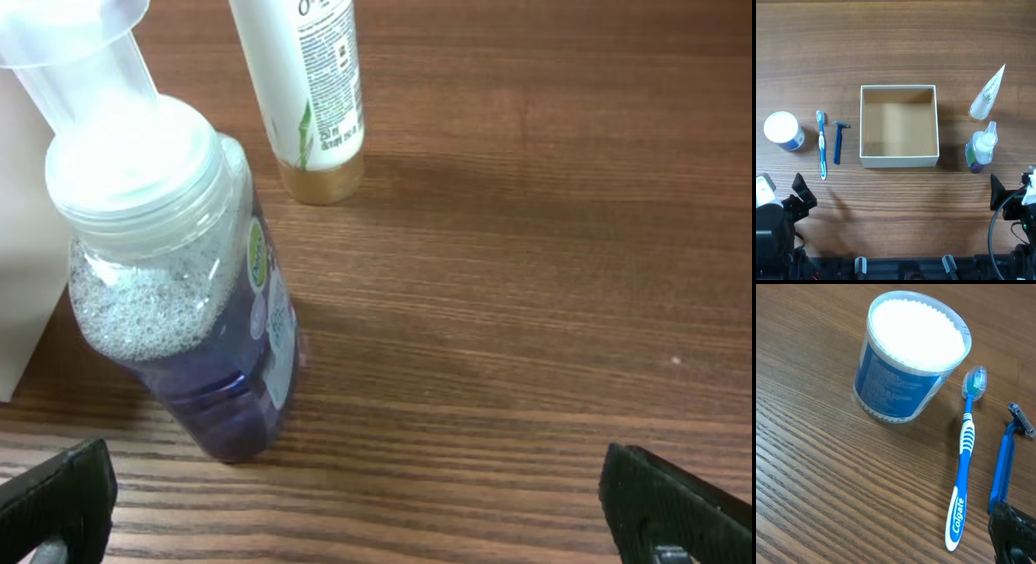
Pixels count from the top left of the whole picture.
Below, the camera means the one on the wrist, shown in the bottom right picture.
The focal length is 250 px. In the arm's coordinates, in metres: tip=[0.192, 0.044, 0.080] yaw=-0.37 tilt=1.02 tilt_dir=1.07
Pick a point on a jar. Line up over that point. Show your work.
Jar: at (912, 354)
Where the gripper would land: (838, 542)
Error right in the image ≈ 0.034 m
Error up in the image ≈ 0.113 m
Image right, in the arm's axes = (cos(yaw), sin(yaw)) = (cos(-0.37), sin(-0.37)) = (0.932, -0.362)
Image up, in the arm's axes = (-sin(yaw), cos(yaw)) = (0.362, 0.932)
Move = error right × image right + error up × image up = 0.034 × (0.932, -0.362) + 0.113 × (0.362, 0.932) = (0.073, 0.093) m
Target = tip + move = (0.192, 0.044) + (0.073, 0.093) = (0.265, 0.137) m
Length of the move = √(0.073² + 0.093²) = 0.118 m
Lined up already (within 0.02 m)? 0.118 ≥ 0.02, so no
